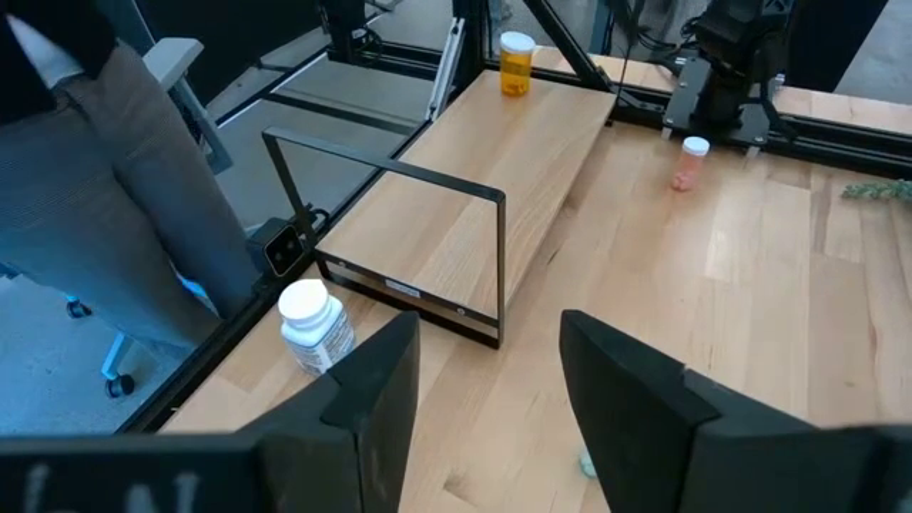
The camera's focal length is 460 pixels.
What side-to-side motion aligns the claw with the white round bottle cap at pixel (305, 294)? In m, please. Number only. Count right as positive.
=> -0.130
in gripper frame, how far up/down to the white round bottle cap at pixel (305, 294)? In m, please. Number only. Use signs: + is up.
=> -0.105
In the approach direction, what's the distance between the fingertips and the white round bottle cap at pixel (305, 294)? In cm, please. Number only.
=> 23.8
